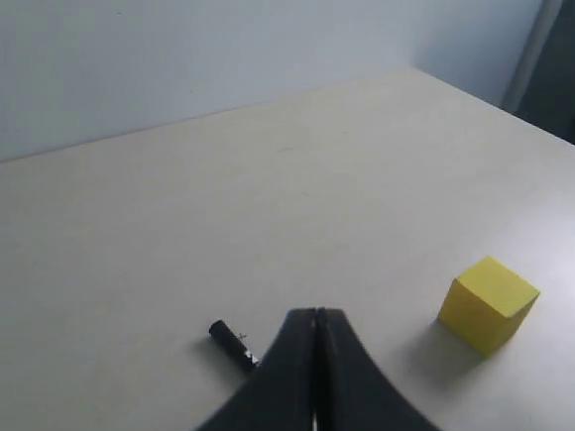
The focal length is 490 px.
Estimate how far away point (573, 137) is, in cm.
173.2
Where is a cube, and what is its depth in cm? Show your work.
Pixel: (488, 304)
Opposite edges: (461, 339), (510, 269)
Span in the image = sqrt((510 - 461)**2 + (339 - 269)**2) = 85 px
True span ~ 8.4 cm
Distance from the camera = focal length * true span / span in the image = 490 * 8.4 / 85 = 48.4 cm
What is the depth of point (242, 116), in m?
0.792
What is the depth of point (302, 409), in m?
0.076
